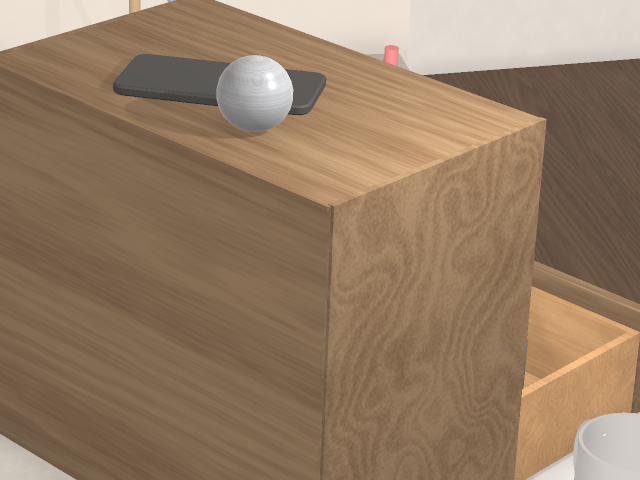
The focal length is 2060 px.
depth at the ball at (254, 93)	1.51 m
the spot at pixel (149, 71) z-depth	1.62 m
camera depth of the spot at pixel (287, 122)	1.56 m
the spot at pixel (214, 397) distance to camera	1.58 m
depth excess of the spot at pixel (552, 200) over the spot at pixel (67, 462)	2.36 m
line length the ball at (254, 93) to the spot at pixel (67, 462)	0.42 m
Euclidean distance the spot at pixel (149, 71) to the spot at pixel (228, 13)	0.18 m
the spot at pixel (228, 13) depth (from camera)	1.78 m
